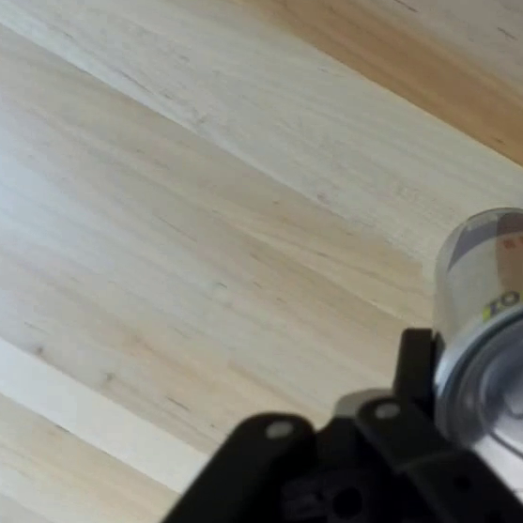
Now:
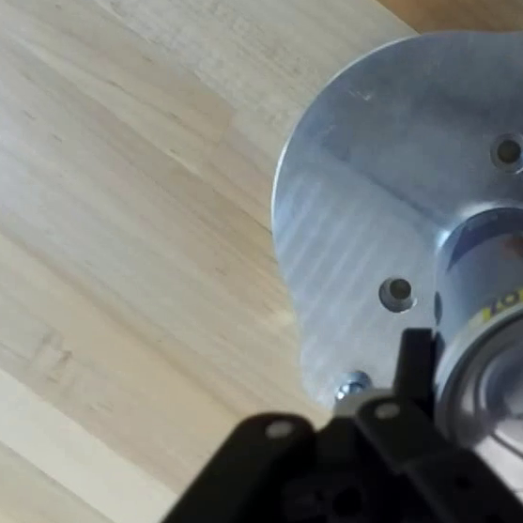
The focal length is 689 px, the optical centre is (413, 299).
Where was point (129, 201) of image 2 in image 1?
[341, 341]
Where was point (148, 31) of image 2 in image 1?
[348, 213]
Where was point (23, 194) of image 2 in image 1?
[257, 344]
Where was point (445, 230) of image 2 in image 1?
out of view
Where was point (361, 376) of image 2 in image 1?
out of view
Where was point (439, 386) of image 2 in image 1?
on the gripper
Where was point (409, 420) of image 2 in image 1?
on the gripper
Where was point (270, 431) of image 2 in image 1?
on the gripper
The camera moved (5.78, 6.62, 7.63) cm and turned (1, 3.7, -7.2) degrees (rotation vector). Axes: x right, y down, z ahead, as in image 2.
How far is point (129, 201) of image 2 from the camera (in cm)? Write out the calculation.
In image 1: (341, 341)
Lens distortion: small
Corrected for the turn = (341, 341) rotated by (-1, -3.7, 7.2) degrees = (290, 341)
Parallax in x = 290 - 129 = 161 px
Pixels from centre = 290 - 413 = -123 px
Depth = (focal length * move right - pixels from centre * move ahead) / parallax = (689 * 5.78 - (-123) * 7.63) / 161 = (3982.42 - (-938.49)) / 161 = 4920.91 / 161 = 30.6 cm
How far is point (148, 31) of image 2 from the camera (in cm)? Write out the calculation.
In image 1: (348, 213)
Lens distortion: small
Corrected for the turn = (348, 213) rotated by (-1, -3.7, 7.2) degrees = (314, 214)
Parallax in y = 214 - 31 = 183 px
Pixels from centre = 214 - 299 = -85 px
Depth = (focal length * move down - pixels from centre * move ahead) / parallax = (689 * 6.62 - (-85) * 7.63) / 183 = (4561.18 - (-648.55)) / 183 = 5209.73 / 183 = 28.5 cm
